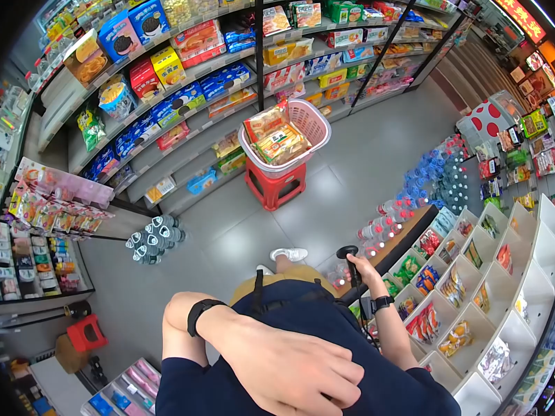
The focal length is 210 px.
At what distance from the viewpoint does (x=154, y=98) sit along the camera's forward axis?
0.58 m

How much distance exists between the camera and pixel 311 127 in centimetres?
108.8

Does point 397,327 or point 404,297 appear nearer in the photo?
point 397,327

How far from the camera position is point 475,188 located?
1259mm

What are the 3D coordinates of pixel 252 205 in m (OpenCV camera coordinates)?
(-0.187, -0.015, 1.599)

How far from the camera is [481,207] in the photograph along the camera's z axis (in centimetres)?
118.5

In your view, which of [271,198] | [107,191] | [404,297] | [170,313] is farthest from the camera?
[271,198]

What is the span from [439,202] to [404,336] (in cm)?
147.1

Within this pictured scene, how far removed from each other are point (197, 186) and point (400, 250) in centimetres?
139.1

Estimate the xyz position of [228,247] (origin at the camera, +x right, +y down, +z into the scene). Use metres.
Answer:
(-0.365, 0.294, 1.546)

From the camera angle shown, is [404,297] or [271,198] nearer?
[404,297]

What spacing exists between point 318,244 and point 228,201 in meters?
0.83

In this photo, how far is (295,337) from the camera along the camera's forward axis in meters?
0.18

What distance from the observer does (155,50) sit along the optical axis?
0.51 metres

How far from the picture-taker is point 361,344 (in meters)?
0.29

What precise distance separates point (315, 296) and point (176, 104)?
818 millimetres

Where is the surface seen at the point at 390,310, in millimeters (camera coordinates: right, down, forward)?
(311, 283, 479)

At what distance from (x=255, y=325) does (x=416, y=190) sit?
5.610 feet

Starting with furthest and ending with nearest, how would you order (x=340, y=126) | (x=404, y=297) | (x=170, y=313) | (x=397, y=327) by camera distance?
(x=340, y=126)
(x=404, y=297)
(x=397, y=327)
(x=170, y=313)

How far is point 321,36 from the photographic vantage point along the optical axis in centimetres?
81.4

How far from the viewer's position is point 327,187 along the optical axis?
1.74 meters

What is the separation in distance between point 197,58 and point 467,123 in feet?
8.69
